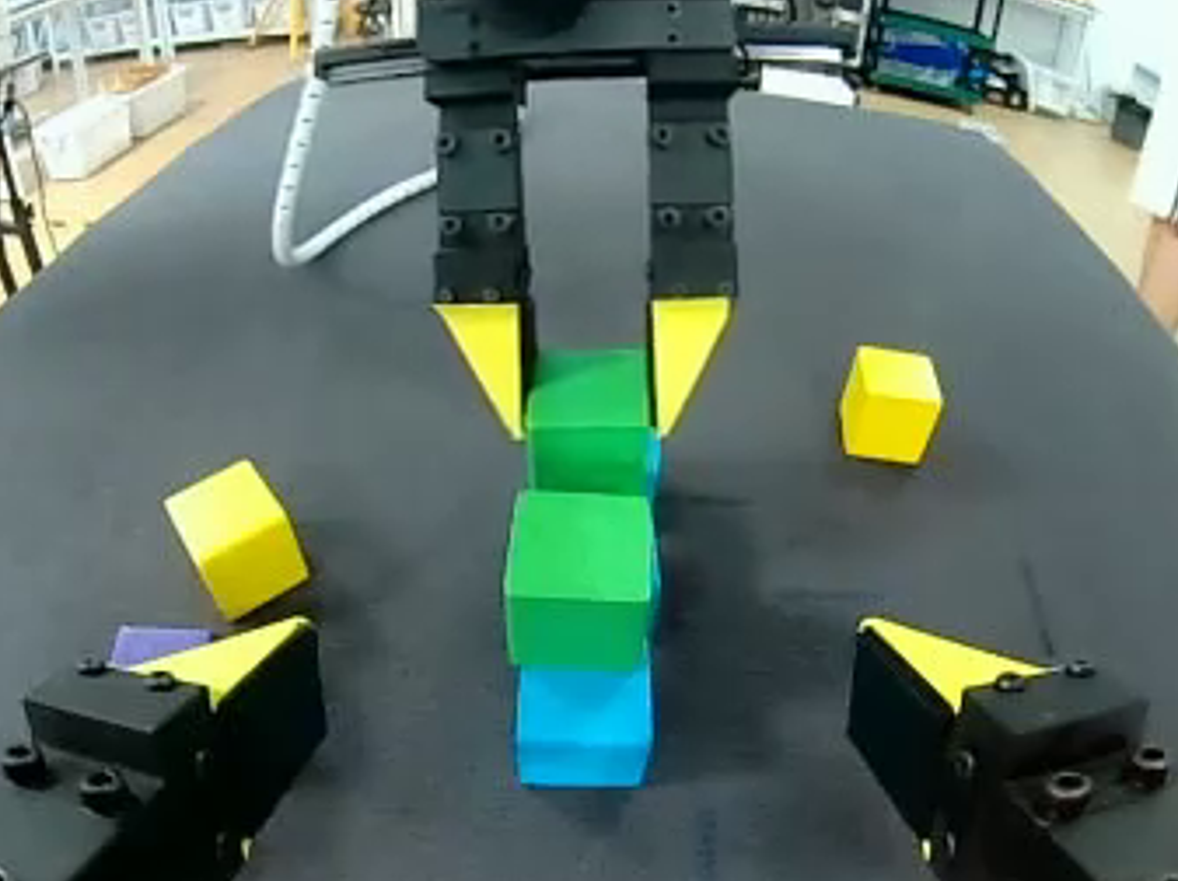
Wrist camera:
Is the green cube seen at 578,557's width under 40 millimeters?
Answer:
yes
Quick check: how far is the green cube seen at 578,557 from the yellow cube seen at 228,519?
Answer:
106 millimeters
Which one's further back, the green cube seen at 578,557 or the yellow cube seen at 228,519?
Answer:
the yellow cube
